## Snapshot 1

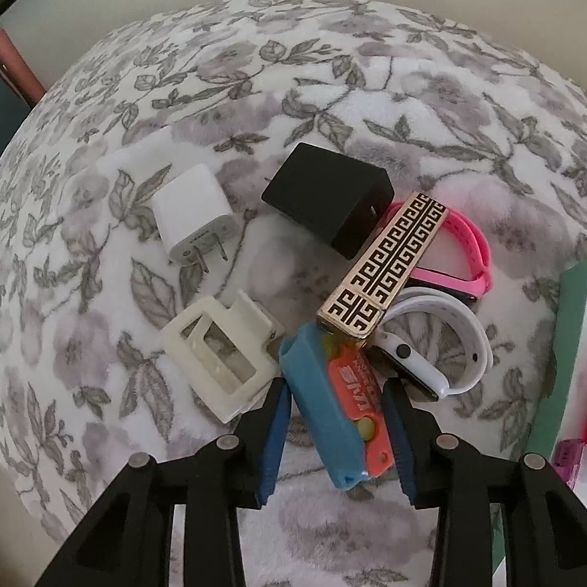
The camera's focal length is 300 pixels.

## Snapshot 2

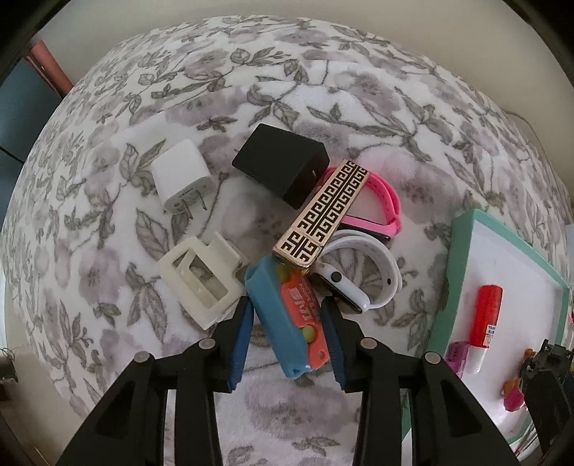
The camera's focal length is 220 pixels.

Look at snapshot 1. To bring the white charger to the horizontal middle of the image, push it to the right.
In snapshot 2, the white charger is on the left.
